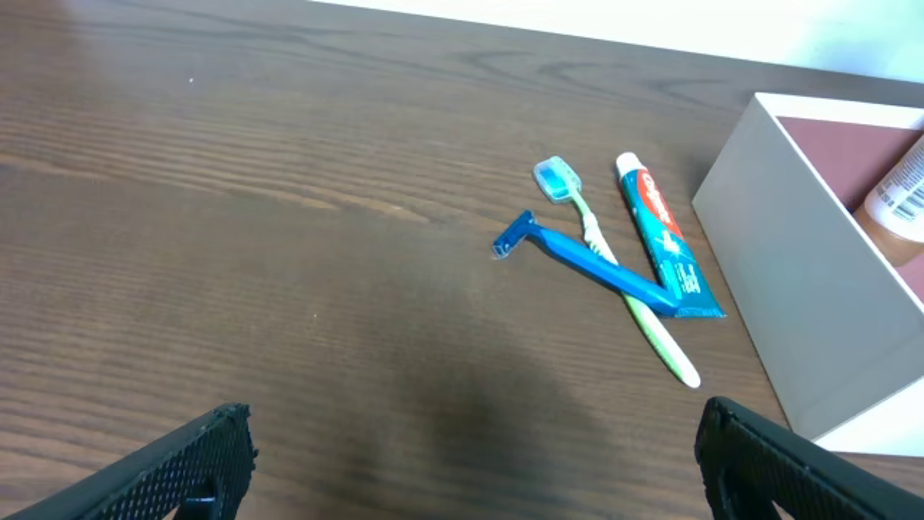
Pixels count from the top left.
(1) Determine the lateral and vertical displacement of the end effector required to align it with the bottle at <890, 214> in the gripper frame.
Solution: Right 28.2 centimetres, down 3.6 centimetres
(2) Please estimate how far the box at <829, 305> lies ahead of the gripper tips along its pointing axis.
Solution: 11.8 centimetres
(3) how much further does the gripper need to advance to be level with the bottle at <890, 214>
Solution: 22.1 centimetres
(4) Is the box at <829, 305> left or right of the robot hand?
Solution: Right
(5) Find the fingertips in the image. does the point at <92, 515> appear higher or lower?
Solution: Lower
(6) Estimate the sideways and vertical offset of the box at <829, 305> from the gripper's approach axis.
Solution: Right 17.3 centimetres, down 4.4 centimetres
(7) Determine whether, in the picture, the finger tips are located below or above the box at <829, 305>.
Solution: Below
